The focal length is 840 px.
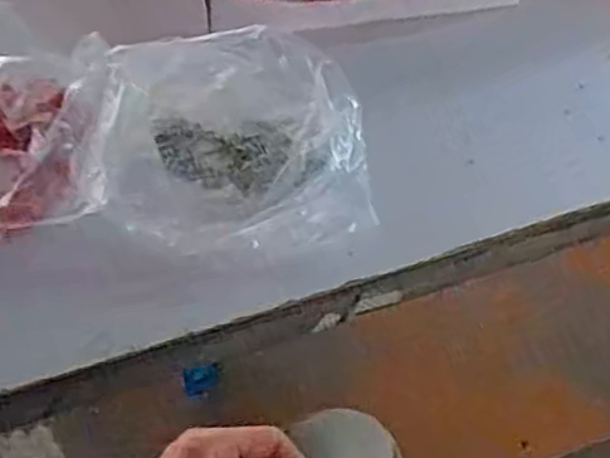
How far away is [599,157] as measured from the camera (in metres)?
1.066

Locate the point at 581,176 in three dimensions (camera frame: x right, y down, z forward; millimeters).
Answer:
(360, -68, 1086)

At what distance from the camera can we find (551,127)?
3.385 ft

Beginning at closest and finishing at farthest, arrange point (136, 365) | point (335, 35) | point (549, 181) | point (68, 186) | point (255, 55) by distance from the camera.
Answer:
1. point (136, 365)
2. point (68, 186)
3. point (255, 55)
4. point (335, 35)
5. point (549, 181)

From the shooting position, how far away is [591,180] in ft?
3.574

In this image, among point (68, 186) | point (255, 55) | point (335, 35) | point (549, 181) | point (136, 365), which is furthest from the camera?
point (549, 181)

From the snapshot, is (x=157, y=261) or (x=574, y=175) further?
(x=574, y=175)

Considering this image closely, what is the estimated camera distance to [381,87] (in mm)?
979

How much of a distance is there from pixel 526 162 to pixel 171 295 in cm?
57.0

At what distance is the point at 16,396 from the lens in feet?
2.061

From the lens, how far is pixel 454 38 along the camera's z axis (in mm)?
950

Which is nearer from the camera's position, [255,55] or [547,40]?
[255,55]

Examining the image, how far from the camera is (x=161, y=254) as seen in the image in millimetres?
679

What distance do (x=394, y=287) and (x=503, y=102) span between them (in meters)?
0.418

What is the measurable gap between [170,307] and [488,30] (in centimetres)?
50.7

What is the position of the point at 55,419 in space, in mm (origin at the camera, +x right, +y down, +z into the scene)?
(-192, 147, 652)

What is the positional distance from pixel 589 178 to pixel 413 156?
0.789 feet

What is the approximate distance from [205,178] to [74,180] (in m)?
0.115

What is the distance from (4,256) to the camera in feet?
2.307

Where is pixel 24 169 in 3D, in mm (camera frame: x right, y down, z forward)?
(-248, -53, 748)

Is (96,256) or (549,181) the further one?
(549,181)

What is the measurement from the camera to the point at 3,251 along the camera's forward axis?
704 millimetres

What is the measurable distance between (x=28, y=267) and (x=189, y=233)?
13.8cm
